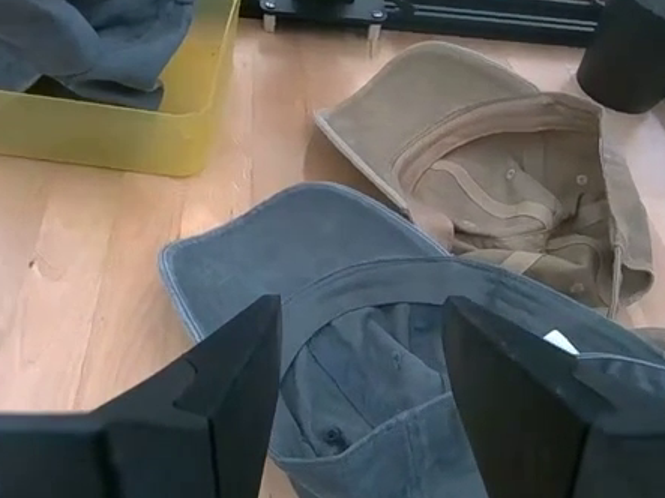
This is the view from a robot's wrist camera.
The camera sees the point at x=524, y=15 at a depth of 54cm.
From the point at x=74, y=32 to the point at x=524, y=15 it is 47cm.
The point at x=74, y=32 has a depth from the camera of 28cm.
From the lens, the point at x=224, y=0 is about 42cm away.
